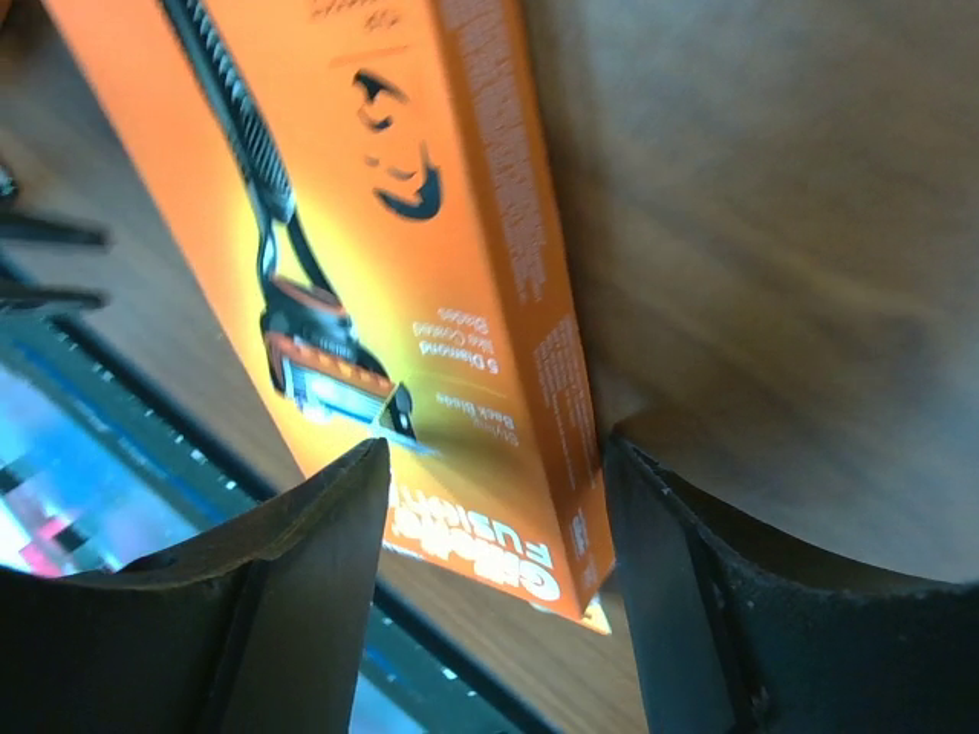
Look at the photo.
| measured fingertip distance to the orange pack (meters) | 0.08 |
